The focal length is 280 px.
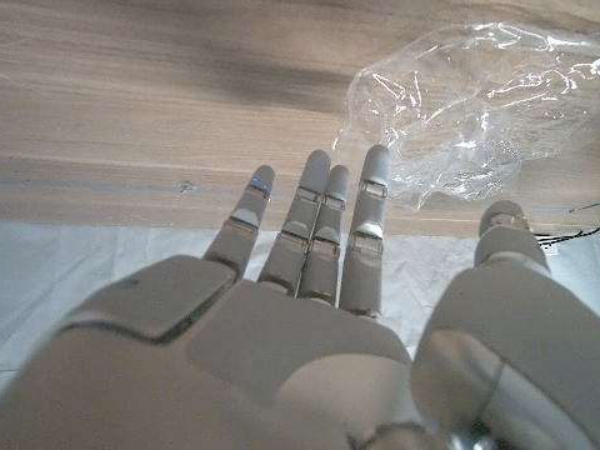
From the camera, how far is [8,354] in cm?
59.8

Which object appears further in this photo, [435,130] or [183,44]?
[435,130]

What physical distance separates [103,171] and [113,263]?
0.350 meters

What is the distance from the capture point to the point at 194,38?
160 mm

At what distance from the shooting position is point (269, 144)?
26.6 centimetres

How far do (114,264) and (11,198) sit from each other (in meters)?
0.200

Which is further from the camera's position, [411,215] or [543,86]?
[411,215]

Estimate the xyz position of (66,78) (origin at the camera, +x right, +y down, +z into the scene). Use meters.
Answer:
(-0.144, -0.085, 0.201)

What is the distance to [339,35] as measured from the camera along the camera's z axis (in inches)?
5.82

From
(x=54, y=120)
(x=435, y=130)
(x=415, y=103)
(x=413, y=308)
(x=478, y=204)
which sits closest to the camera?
(x=415, y=103)

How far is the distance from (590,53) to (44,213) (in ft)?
2.405

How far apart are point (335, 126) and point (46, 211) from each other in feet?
1.829

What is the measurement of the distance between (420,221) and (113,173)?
491 mm

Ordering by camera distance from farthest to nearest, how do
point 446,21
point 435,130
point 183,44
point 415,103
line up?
point 435,130 → point 415,103 → point 183,44 → point 446,21

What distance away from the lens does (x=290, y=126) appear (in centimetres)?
23.5

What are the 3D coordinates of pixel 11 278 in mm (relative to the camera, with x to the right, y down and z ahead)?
(-551, 98, 623)

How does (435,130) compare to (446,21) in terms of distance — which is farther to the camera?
(435,130)

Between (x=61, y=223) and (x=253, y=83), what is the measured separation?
627 millimetres

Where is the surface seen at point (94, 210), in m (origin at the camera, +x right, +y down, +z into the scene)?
(-0.340, -0.021, 0.524)

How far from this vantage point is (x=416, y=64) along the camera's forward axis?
15.8 cm

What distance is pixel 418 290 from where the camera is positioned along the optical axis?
61.8 cm

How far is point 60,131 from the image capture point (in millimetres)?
269

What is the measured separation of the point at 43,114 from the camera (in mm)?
244
